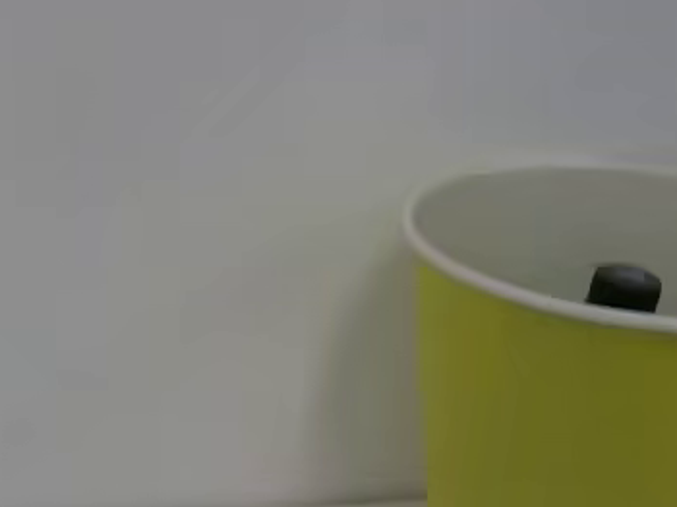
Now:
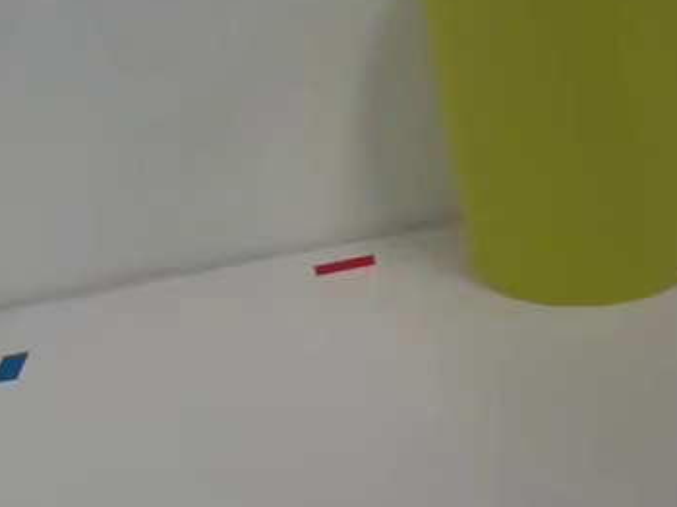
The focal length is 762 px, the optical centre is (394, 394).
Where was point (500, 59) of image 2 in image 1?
[508, 453]
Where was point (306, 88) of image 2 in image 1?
[259, 353]
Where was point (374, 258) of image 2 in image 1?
out of view
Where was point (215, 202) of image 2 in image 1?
[129, 458]
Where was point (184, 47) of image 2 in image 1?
[114, 297]
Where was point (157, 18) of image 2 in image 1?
[83, 263]
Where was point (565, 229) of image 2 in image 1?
out of view
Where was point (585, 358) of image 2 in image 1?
out of view
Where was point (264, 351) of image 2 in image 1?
out of view
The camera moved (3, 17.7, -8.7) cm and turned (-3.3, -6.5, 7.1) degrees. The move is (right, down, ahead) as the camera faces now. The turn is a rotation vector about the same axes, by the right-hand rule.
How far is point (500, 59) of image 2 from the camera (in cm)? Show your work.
Same point in image 1: (508, 453)
Lens distortion: small
Corrected for the turn = (508, 453) rotated by (3.3, 6.5, -7.1) degrees = (602, 390)
Disparity in y = 390 - 59 = 331 px
Pixels from centre = 390 - 394 = -4 px
Depth = (focal length * move down - pixels from centre * move ahead) / disparity = (762 * 17.7 - (-4) * (-8.7)) / 331 = (13487.4 - 34.8) / 331 = 13452.6 / 331 = 40.6 cm
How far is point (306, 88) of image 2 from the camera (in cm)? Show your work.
Same point in image 1: (259, 353)
Lens distortion: small
Corrected for the turn = (259, 353) rotated by (3.3, 6.5, -7.1) degrees = (340, 321)
Disparity in y = 321 - 88 = 233 px
Pixels from centre = 321 - 394 = -73 px
Depth = (focal length * move down - pixels from centre * move ahead) / disparity = (762 * 17.7 - (-73) * (-8.7)) / 233 = (13487.4 - 635.1) / 233 = 12852.3 / 233 = 55.2 cm
